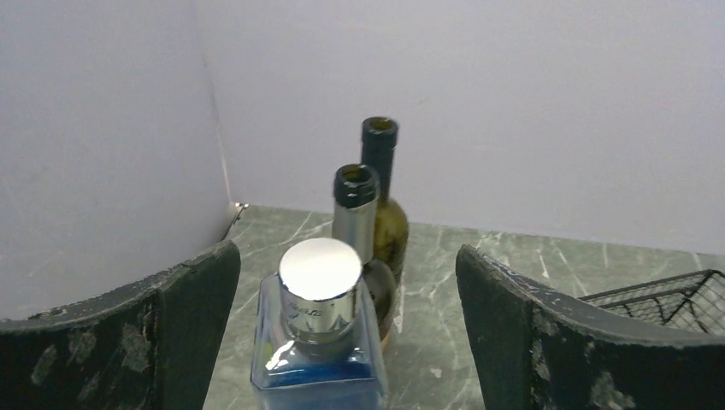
Which direction should the brown wine bottle near (379, 125) be pushed, away from the camera or toward the camera, so it ends up the same distance from the lens as the round silver cap near (321, 265)?
Answer: toward the camera
A shout from the camera bounces off each object. Which of the round silver cap near (321, 265) or the brown wine bottle near (379, 125) sends its echo back slower?
Answer: the brown wine bottle
